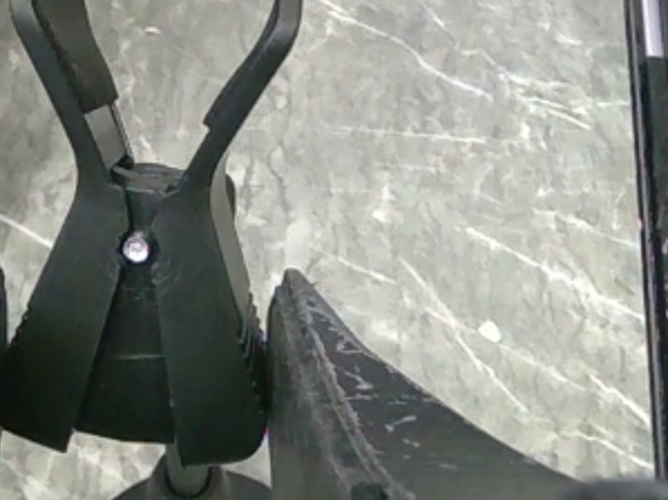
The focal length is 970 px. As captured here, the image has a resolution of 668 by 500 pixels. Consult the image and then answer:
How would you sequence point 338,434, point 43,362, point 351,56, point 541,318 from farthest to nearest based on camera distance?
point 351,56, point 541,318, point 43,362, point 338,434

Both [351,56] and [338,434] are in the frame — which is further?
[351,56]

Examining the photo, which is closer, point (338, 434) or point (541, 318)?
point (338, 434)

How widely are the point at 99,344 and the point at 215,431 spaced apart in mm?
20

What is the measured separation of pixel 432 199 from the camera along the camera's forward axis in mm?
518

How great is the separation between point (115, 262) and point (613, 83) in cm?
49.7

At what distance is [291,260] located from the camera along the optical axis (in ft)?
1.603

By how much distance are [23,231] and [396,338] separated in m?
0.195

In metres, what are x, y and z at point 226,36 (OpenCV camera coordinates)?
(-0.065, -0.128, 0.569)

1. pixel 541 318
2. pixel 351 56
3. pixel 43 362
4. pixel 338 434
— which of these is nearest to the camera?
pixel 338 434

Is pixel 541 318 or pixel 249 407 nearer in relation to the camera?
pixel 249 407

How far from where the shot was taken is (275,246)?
49.2cm

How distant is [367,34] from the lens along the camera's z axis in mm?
581

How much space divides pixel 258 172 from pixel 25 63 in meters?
0.158

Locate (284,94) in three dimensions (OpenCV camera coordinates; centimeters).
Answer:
(-2.9, -8.9, 54.8)

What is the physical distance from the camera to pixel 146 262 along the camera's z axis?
0.418 ft

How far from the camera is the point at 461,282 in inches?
19.40

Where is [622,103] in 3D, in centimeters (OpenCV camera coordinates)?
(15.9, -8.3, 56.8)

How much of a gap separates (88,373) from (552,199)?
425 mm

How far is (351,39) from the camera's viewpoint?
0.578 metres

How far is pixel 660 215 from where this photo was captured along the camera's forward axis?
52.2 centimetres

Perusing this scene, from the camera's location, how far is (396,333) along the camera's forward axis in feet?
1.551
